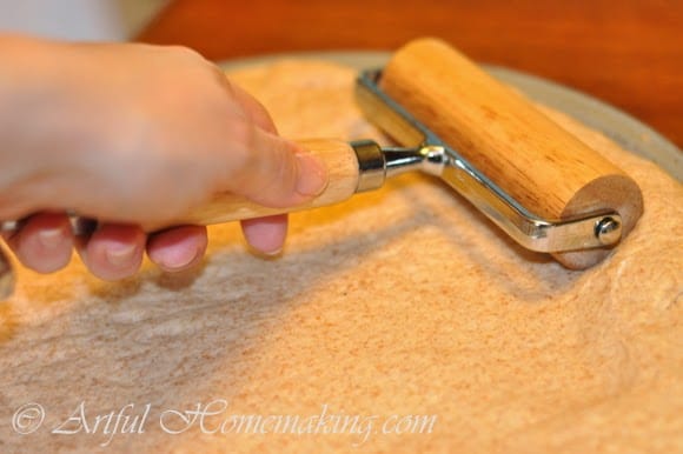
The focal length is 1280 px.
How far does the camera sit from the wooden roller barrel?
A) 64.1 centimetres
B) 22.3 centimetres
C) 37.8 centimetres
D) 13.2 centimetres
-> C
